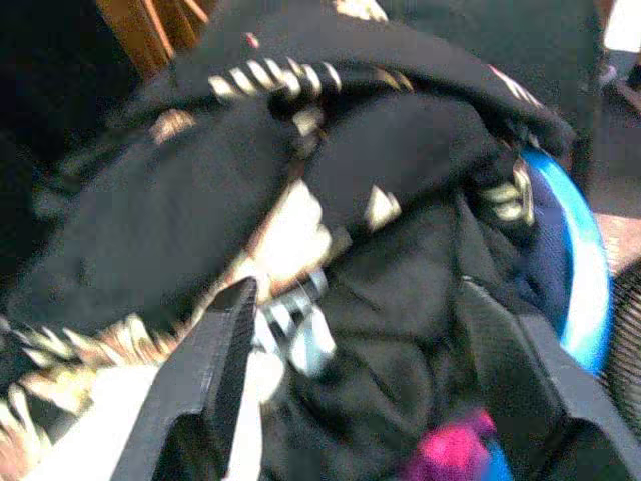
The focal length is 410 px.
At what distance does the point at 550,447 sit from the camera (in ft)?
0.234

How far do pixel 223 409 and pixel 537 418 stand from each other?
5.9 cm

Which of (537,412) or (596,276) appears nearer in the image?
(537,412)

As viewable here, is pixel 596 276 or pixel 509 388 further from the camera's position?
pixel 596 276

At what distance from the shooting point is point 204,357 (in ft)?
0.256

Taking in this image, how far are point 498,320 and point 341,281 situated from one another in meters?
0.088

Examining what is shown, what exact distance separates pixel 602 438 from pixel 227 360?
6.6cm

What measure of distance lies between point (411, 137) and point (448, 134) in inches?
0.70

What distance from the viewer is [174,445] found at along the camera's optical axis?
0.066 meters

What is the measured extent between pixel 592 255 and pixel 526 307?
0.140 metres

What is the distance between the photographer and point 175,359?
7.9 centimetres

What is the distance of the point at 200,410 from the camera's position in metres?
0.067

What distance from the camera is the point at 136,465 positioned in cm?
6.0

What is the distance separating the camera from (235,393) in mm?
86

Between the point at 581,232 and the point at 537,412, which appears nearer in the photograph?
the point at 537,412

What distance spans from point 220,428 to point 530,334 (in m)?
0.064

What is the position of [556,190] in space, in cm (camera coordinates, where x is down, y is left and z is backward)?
(-2.5, -13.1, -22.3)

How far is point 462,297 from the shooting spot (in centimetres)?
11.1

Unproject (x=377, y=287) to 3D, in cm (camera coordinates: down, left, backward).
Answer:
(2.2, -2.4, -17.3)

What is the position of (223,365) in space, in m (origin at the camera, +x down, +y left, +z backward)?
(0.025, 0.019, -0.078)

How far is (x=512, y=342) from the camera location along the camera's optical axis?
0.085 m
